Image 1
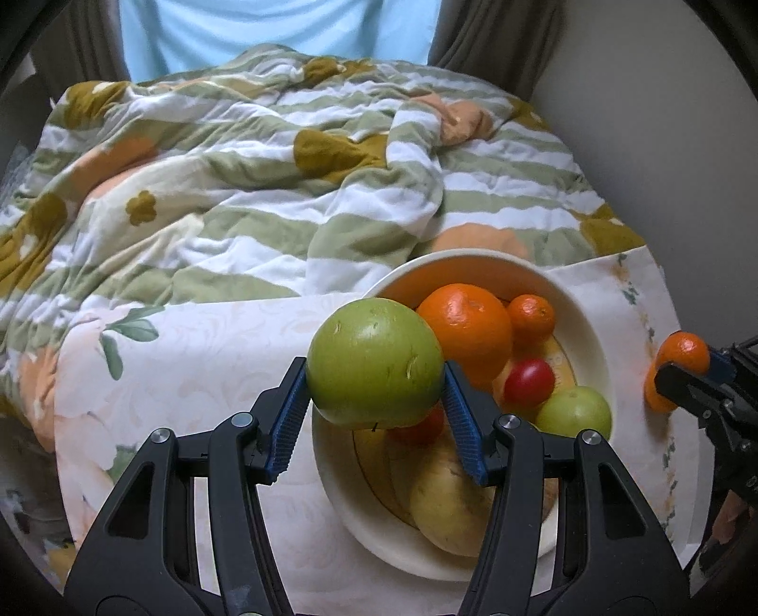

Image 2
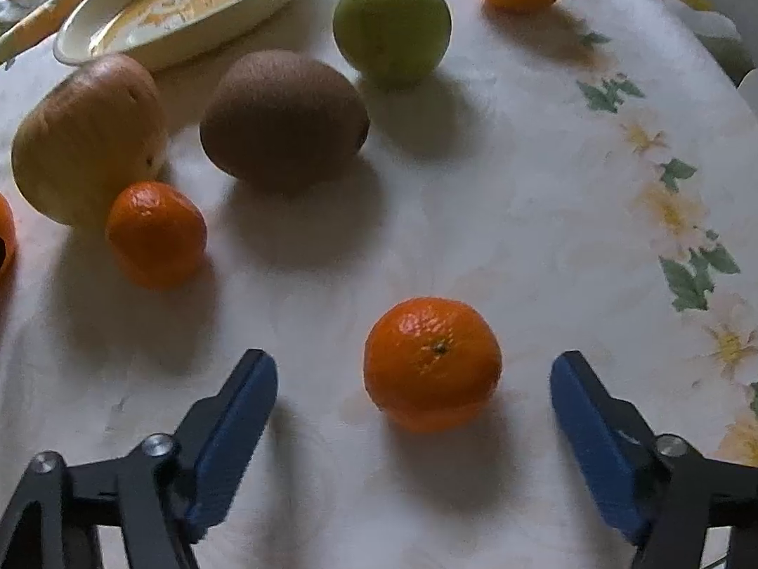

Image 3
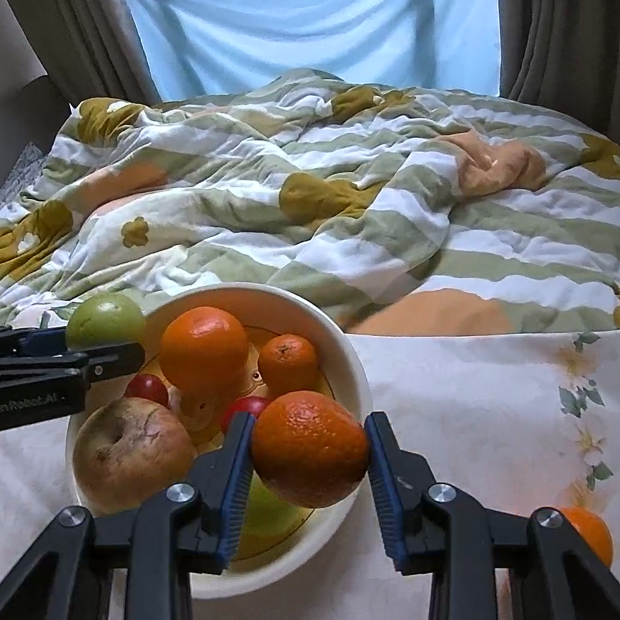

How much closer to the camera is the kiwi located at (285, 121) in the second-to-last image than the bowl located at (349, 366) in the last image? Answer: 6.6 centimetres.
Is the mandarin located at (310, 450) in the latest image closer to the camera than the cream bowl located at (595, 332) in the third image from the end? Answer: Yes.
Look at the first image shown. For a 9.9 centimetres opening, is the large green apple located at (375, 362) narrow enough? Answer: Yes.
